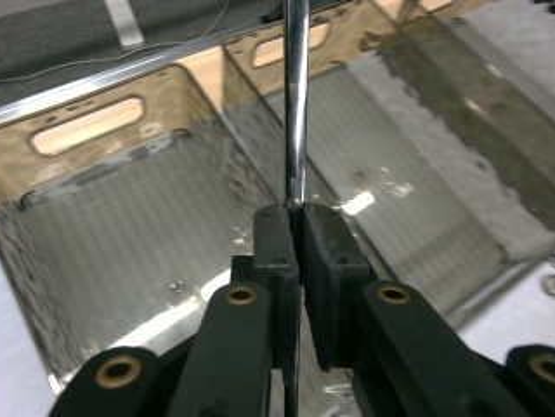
| camera-to-thin metal rod at column 295, row 112 distance | 87 millimetres |
| lens-to-spot at pixel column 458, row 365 distance | 52 millimetres |
| the spot at pixel column 372, row 172 depth (from camera) | 351 millimetres |
| the spot at pixel column 182, row 155 depth from viewpoint | 324 millimetres |
| the spot at pixel column 87, row 72 or the spot at pixel column 457, row 397 farther away | The spot at pixel column 87, row 72 |
| relative depth the spot at pixel column 56, row 188 wrt the spot at pixel column 307, row 23 | 209 millimetres |
